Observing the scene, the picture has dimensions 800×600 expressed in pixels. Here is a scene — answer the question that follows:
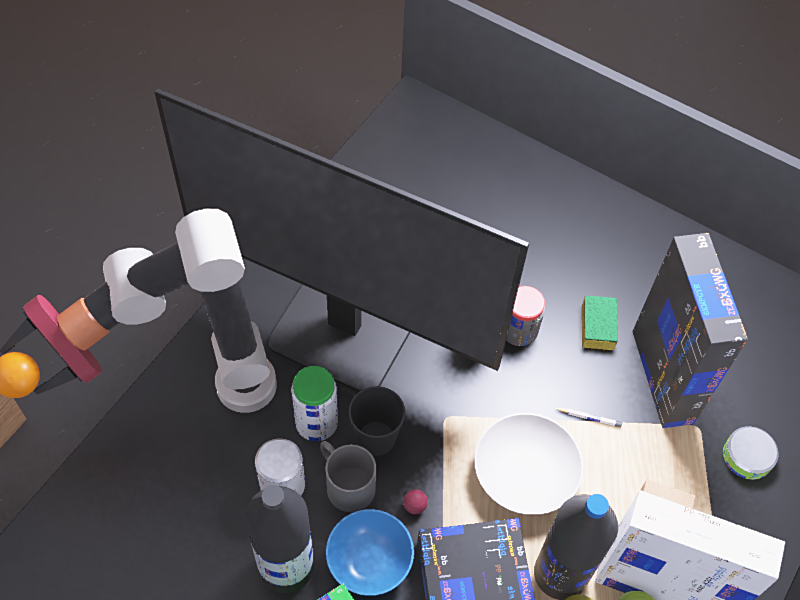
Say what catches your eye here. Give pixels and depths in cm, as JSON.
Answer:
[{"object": "pencil", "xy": [591, 417], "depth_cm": 185.7}, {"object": "bowl", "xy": [370, 552], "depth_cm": 172.8}]

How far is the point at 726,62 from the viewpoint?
3.267m

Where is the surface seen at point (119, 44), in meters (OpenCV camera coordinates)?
(-0.839, -0.764, 3.227)

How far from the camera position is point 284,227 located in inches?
67.34

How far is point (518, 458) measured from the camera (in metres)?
1.819

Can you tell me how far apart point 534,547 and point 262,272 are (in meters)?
0.701

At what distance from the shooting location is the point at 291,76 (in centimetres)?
318.3

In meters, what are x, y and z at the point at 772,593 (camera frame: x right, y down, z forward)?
(0.593, 0.468, 1.718)

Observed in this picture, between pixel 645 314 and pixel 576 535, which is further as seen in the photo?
pixel 645 314

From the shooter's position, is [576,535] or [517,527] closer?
[576,535]

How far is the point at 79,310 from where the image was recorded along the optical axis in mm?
1589

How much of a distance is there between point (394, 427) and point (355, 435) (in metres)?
0.072

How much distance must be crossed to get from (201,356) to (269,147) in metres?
0.506

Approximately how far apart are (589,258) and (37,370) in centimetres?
101.3

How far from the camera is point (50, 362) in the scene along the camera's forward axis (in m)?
2.673

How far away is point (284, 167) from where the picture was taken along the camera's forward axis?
5.155 feet

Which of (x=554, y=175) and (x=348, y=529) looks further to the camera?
(x=554, y=175)

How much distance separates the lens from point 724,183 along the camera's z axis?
1971mm
